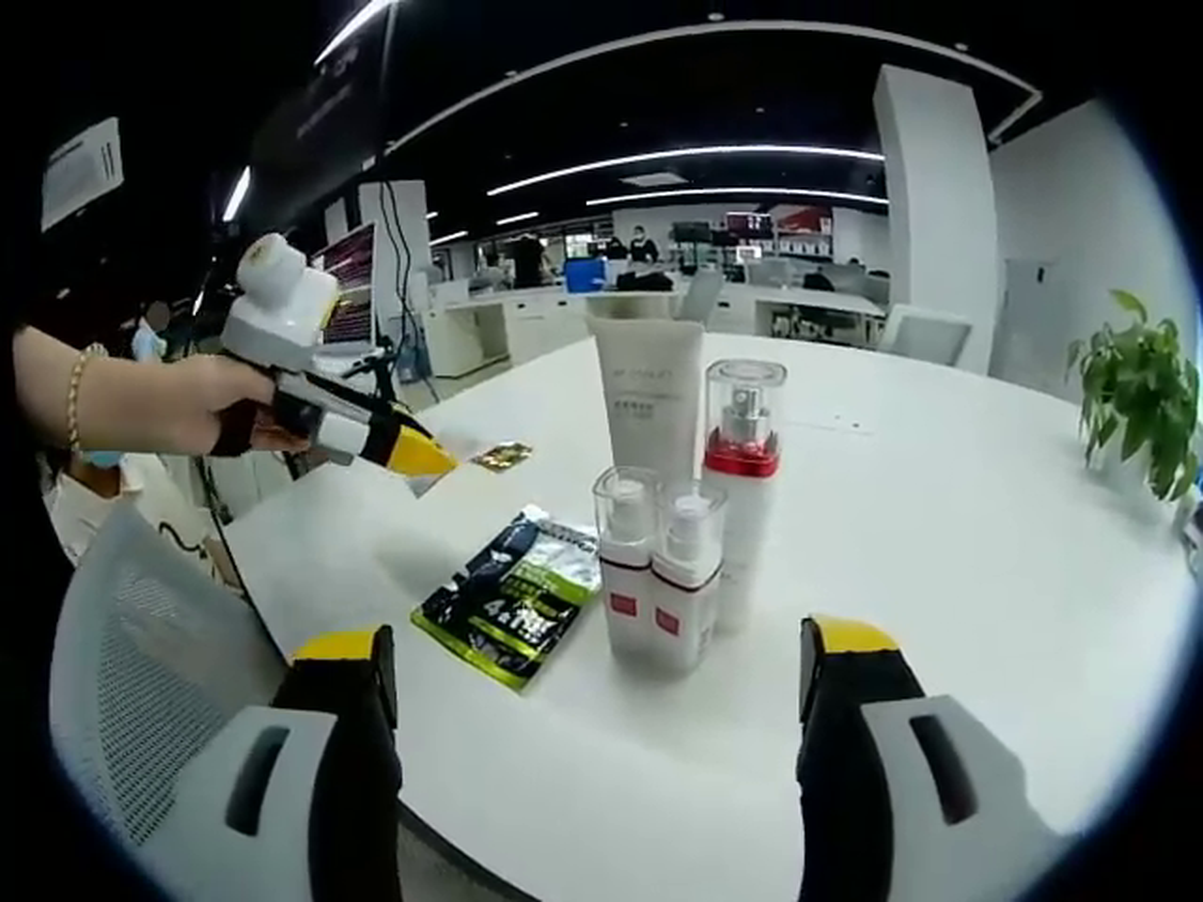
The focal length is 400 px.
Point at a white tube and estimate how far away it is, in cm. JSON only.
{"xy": [649, 357], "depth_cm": 19.7}
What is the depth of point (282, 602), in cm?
27.1
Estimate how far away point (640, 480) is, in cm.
18.7
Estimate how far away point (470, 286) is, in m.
3.79
